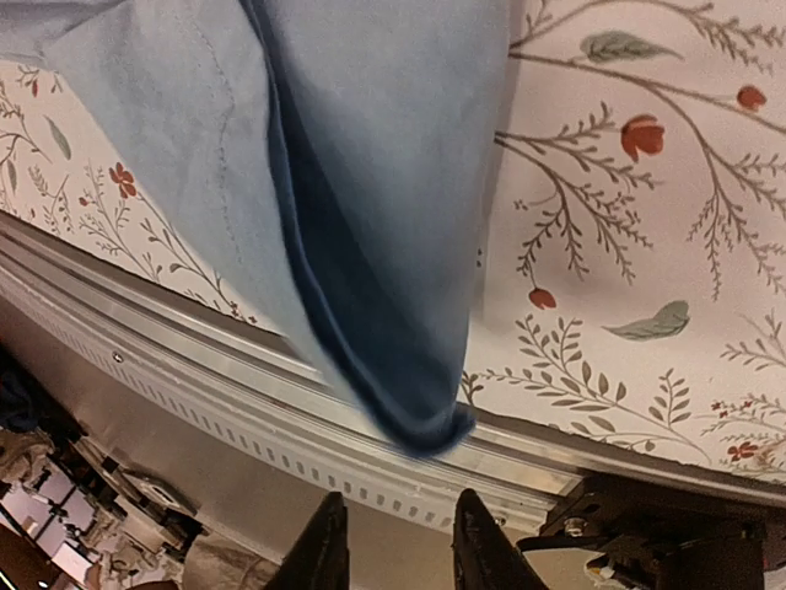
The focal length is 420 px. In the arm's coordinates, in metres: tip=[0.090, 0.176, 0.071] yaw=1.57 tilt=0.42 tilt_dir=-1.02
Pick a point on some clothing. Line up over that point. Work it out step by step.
Clothing: pixel (307, 129)
Going straight down, the gripper lands at: (463, 342)
Gap right in the image ≈ -0.047 m
Gap up in the image ≈ 0.069 m
Image right, in the arm's axes = (cos(yaw), sin(yaw)) = (cos(1.57), sin(1.57)) = (0.001, 1.000)
Image up, in the arm's axes = (-sin(yaw), cos(yaw)) = (-1.000, 0.001)
Move = gap right * image right + gap up * image up = -0.047 * (0.001, 1.000) + 0.069 * (-1.000, 0.001) = (-0.069, -0.047) m
New position = tip + move = (0.090, 0.176) + (-0.069, -0.047) = (0.021, 0.129) m
Length of the move = sqrt((-0.069)^2 + (-0.047)^2) = 0.083 m
Lined up before the move (within 0.02 m)? 0.083 >= 0.02, so no
